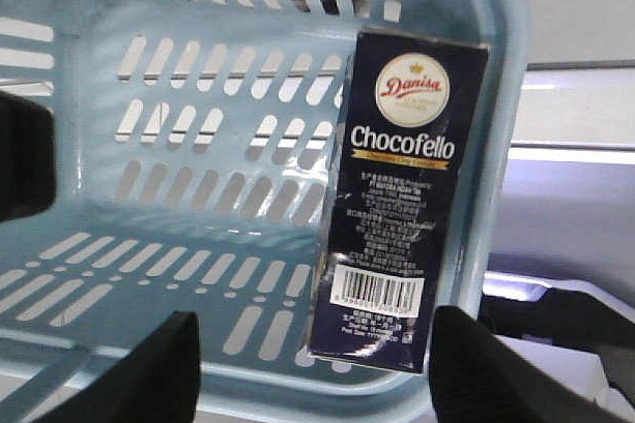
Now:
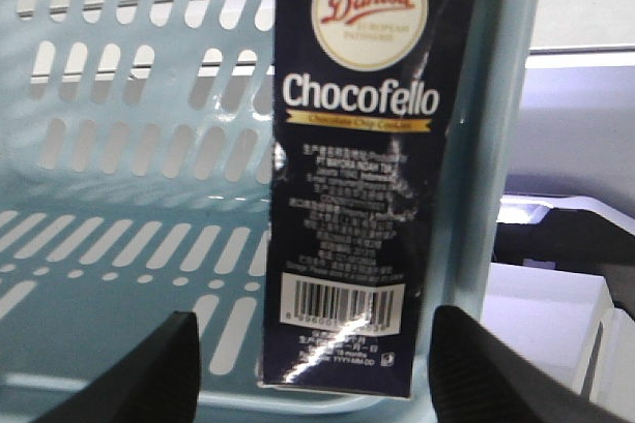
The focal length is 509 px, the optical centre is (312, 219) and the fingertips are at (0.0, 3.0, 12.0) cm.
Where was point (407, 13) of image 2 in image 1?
[436, 94]
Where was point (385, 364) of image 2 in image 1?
[406, 341]
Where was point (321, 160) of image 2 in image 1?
[372, 183]
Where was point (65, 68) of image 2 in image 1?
[149, 121]
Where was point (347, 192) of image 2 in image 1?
[388, 207]
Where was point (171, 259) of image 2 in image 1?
[221, 278]
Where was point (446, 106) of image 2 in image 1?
[459, 154]
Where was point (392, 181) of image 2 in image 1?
[420, 201]
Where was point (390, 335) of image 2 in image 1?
[410, 318]
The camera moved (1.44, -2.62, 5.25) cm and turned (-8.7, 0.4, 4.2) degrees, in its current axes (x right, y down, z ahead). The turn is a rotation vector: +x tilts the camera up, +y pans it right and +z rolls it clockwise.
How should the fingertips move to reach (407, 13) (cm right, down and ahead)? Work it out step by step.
Match in image 1: (436, 94)
Lens distortion: small, but the parallax is too slight for a reliable depth
Estimated depth ~ 11.2 cm
Right of the camera = (x - centre x) * depth / focal length = (407 - 312) * 11.2 / 509 = 2.1 cm
Down from the camera = (y - centre y) * depth / focal length = (13 - 219) * 11.2 / 509 = -4.5 cm
From the fingertips = (right, down, depth) - fingertips = (2.1, -4.5, 11.2) - (0.0, 3.0, 12.0) = (2.1, -7.5, -0.8) cm
If I closed now, would that point be between the fingertips? no
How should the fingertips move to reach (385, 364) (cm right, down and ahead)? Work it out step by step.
Match in image 1: (406, 341)
Lens distortion: small
Corrected for the turn = (406, 341) rotated by (8.7, -0.4, -4.2) degrees = (406, 255)
Parallax in y = 255 - 364 = -109 px
Pixels from centre = 255 - 219 = 36 px
Depth = (focal length * move down - pixels from centre * move ahead) / parallax = (509 * (-2.62) - 36 * 5.25) / (-109) = (-1333.58 - 189) / (-109) = -1522.58 / (-109) = 14.0 cm
Right of the camera = (x - centre x) * depth / focal length = (385 - 312) * 14.0 / 509 = 2.0 cm
Down from the camera = (y - centre y) * depth / focal length = (364 - 219) * 14.0 / 509 = 4.0 cm
From the fingertips = (right, down, depth) - fingertips = (2.0, 4.0, 14.0) - (0.0, 3.0, 12.0) = (2.0, 1.0, 2.0) cm
If I closed now, would that point be between the fingertips? maybe
